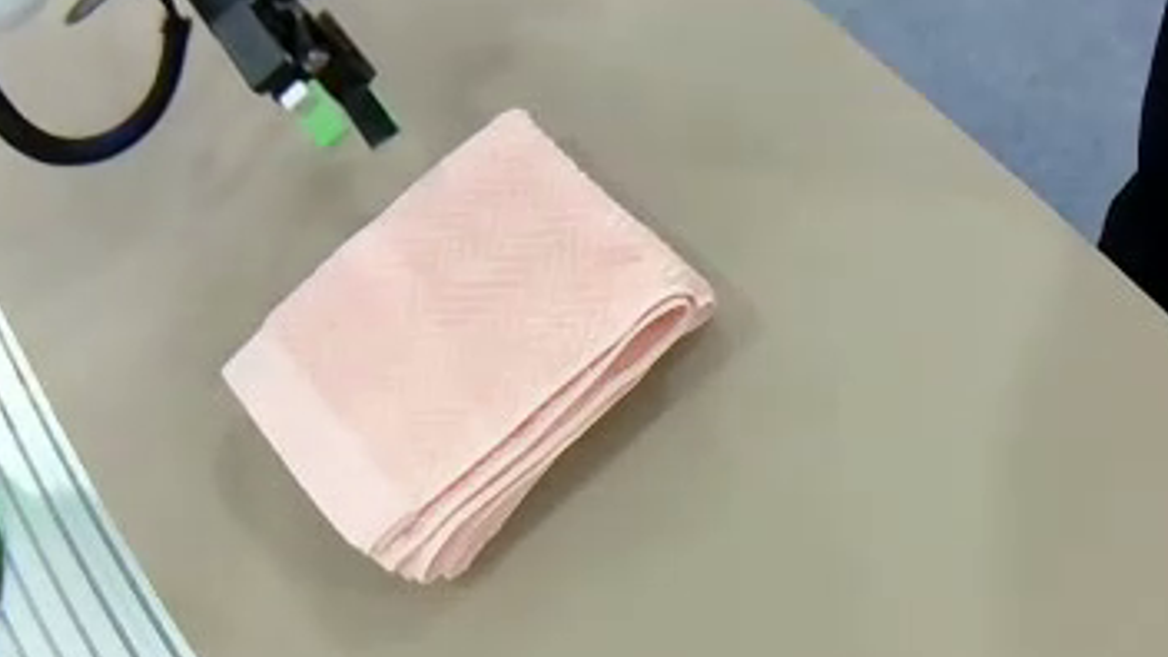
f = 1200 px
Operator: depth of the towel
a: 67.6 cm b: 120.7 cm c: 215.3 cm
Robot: a
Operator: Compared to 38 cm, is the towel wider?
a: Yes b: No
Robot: b
